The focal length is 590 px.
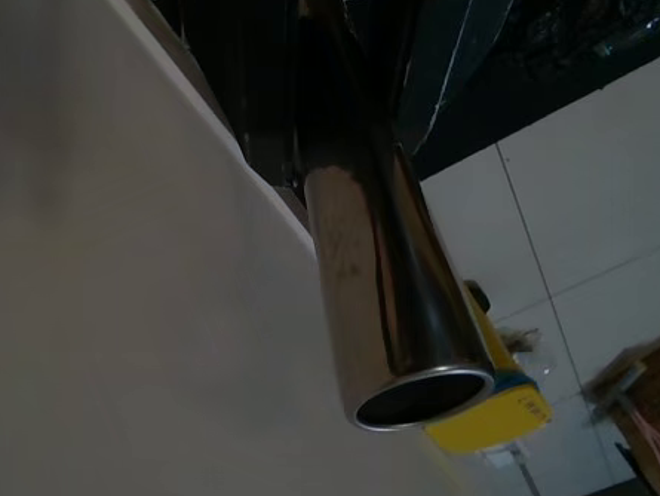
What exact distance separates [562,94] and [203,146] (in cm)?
53.6

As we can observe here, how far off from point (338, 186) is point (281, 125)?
0.039 feet

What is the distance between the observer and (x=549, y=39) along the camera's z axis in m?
0.691

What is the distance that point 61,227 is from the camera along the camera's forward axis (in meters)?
0.318

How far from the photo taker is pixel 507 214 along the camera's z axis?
1022 millimetres

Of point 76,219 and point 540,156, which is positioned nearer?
point 76,219

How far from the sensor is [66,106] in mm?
391

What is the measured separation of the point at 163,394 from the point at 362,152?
0.292 m

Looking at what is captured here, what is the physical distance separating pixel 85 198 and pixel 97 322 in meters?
0.092

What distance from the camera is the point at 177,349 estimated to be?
37.1 cm

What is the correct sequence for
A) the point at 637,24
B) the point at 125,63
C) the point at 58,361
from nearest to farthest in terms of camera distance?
1. the point at 58,361
2. the point at 125,63
3. the point at 637,24

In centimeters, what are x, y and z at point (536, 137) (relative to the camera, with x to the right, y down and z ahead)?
(31.1, -16.9, 92.7)

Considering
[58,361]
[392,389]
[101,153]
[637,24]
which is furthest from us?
[637,24]

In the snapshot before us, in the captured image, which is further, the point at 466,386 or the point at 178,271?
the point at 178,271

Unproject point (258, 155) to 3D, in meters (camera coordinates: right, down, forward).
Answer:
(-0.010, -0.013, 0.084)

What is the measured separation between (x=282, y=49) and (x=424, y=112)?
0.97 inches

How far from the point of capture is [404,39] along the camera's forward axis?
0.072 meters

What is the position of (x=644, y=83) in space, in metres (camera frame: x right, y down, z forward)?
(0.462, -0.243, 0.909)

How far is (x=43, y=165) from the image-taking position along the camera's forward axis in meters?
0.333

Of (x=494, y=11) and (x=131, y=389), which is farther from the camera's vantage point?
(x=131, y=389)

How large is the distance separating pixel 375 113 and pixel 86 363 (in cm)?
25.1

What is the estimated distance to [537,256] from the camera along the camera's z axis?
3.658ft

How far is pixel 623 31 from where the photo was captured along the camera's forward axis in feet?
2.606
